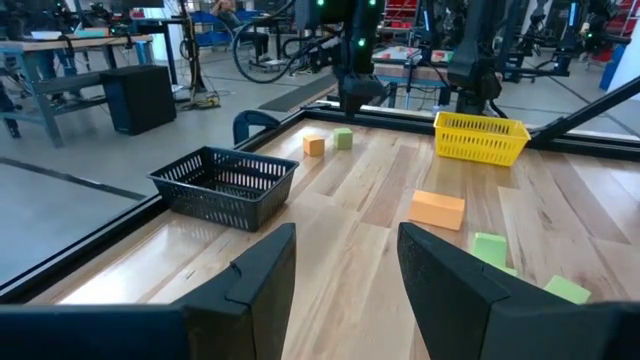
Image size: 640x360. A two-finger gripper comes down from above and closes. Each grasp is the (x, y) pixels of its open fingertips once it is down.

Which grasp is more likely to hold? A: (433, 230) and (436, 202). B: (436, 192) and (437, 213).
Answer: A

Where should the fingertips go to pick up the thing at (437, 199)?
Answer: [[399, 207], [470, 221]]

